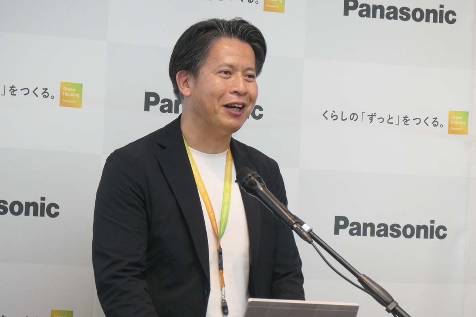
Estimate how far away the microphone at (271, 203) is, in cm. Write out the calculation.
Opposite edges: (240, 170), (310, 243)
Real span across the line of sight ≈ 20.9 cm
Span in pixels = √((310 − 240)² + (243 − 170)²) = 101 px
Focal length ≈ 4010 px
Depth = focal length × real span / span in pixels = 4010 × 20.9 / 101 = 829.8 cm
